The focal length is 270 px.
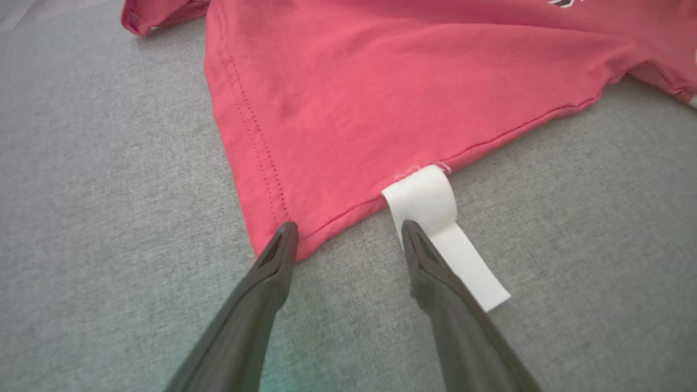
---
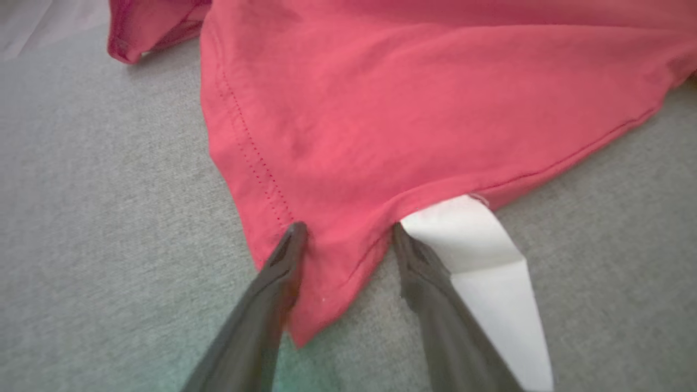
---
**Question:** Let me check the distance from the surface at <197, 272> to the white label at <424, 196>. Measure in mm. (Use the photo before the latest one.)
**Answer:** 93 mm

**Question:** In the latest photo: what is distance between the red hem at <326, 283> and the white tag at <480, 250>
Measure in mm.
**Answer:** 55 mm

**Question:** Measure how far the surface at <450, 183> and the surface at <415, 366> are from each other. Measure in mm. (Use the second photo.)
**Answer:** 65 mm

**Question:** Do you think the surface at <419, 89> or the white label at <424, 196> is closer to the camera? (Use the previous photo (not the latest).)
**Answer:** the white label at <424, 196>

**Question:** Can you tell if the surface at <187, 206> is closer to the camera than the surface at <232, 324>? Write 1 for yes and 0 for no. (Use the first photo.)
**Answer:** 0

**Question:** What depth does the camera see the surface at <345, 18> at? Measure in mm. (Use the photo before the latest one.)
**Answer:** 169 mm

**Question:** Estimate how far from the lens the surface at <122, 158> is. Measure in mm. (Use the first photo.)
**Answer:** 125 mm

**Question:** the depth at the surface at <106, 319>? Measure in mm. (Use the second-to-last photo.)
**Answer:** 94 mm

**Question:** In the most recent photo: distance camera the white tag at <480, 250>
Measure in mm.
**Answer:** 93 mm

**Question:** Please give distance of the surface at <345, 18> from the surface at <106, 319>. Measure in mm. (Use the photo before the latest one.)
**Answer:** 200 mm

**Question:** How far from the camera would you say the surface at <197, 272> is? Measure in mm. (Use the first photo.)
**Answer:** 102 mm

